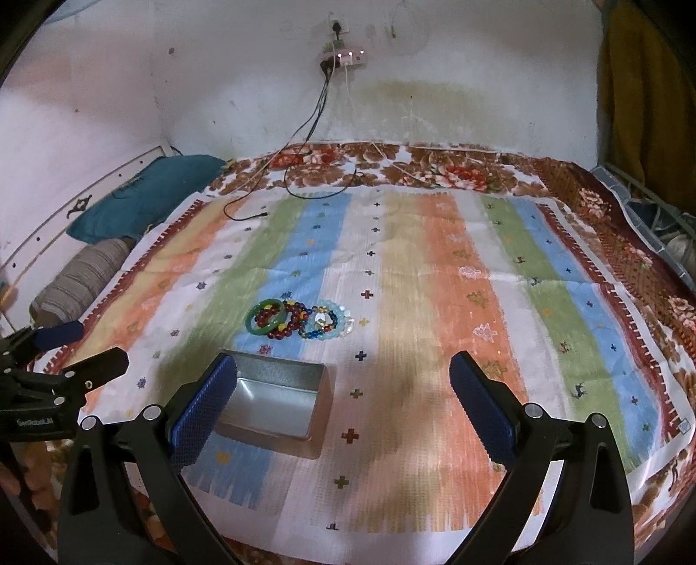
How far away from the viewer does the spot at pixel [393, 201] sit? 70.3 centimetres
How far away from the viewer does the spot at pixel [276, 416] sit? 28.7 centimetres
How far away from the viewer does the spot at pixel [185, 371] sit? 33.3 centimetres
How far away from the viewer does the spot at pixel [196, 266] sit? 54.7 centimetres
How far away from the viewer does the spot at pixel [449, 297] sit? 41.7 centimetres
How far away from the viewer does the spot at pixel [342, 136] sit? 95.2 centimetres
